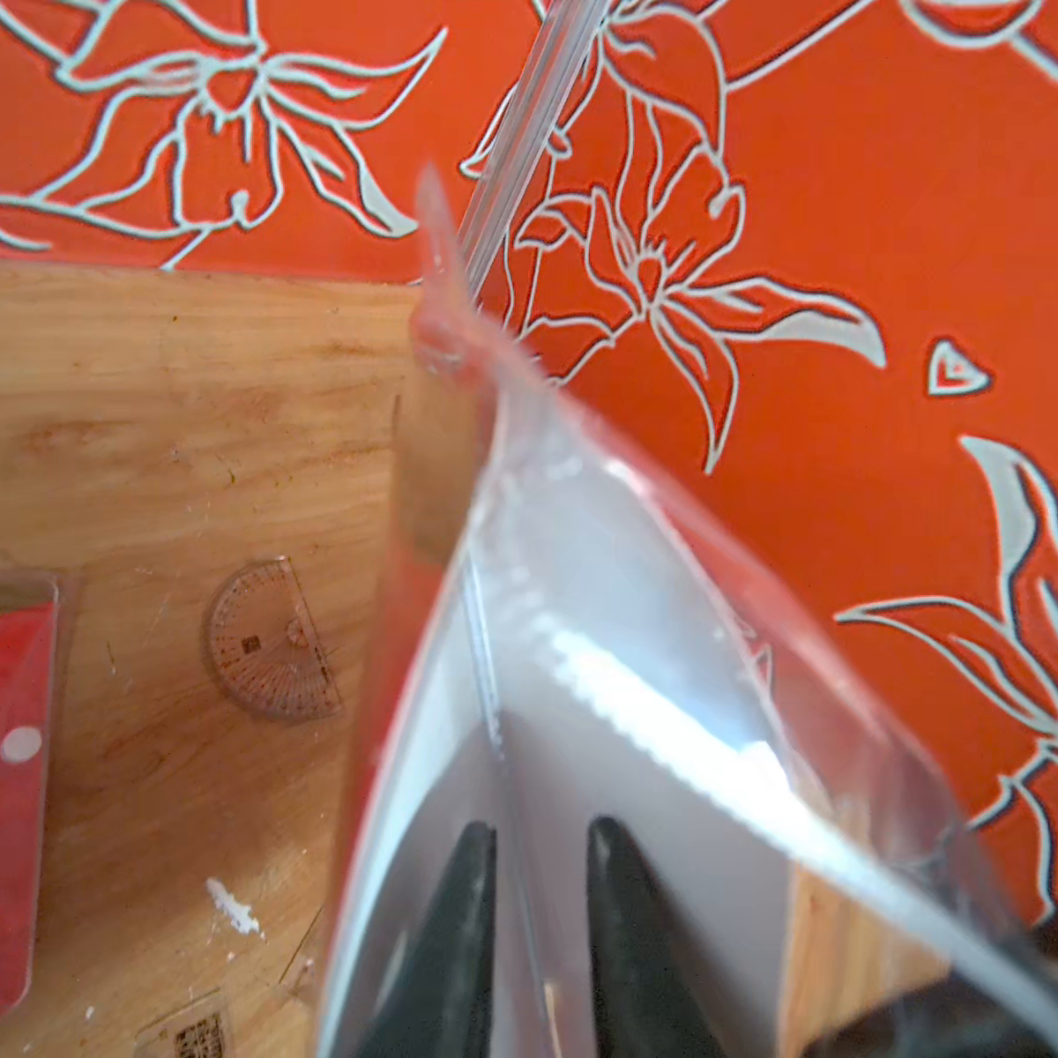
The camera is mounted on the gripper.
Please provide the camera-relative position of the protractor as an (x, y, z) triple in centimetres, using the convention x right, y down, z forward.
[-14.1, 7.7, 31.4]
